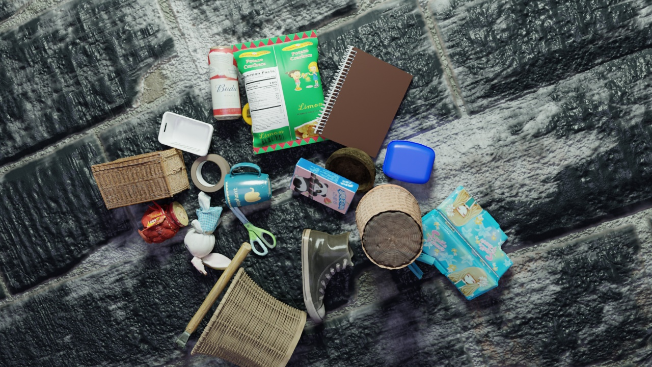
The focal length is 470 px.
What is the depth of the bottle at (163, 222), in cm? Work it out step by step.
Edge pixels: (141, 221), (189, 221)
Real size: about 12.0 cm
Size in pixels = 189 - 141 = 48 px
Depth = focal length * real size / size in pixels = 470 * 12.0 / 48 = 117.5 cm
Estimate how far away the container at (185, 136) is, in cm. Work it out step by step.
Edge pixels: (160, 126), (210, 141)
Real size: about 13.1 cm
Size in pixels = sqrt((210 - 160)^2 + (141 - 126)^2) = 52 px
Depth = focal length * real size / size in pixels = 470 * 13.1 / 52 = 118.4 cm
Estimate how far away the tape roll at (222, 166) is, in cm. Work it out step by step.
Edge pixels: (190, 170), (229, 170)
Real size: about 9.8 cm
Size in pixels = 229 - 190 = 39 px
Depth = focal length * real size / size in pixels = 470 * 9.8 / 39 = 118.1 cm
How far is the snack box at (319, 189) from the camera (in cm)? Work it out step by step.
Edge pixels: (294, 172), (352, 199)
Real size: about 15.5 cm
Size in pixels = sqrt((352 - 294)^2 + (199 - 172)^2) = 64 px
Depth = focal length * real size / size in pixels = 470 * 15.5 / 64 = 113.8 cm
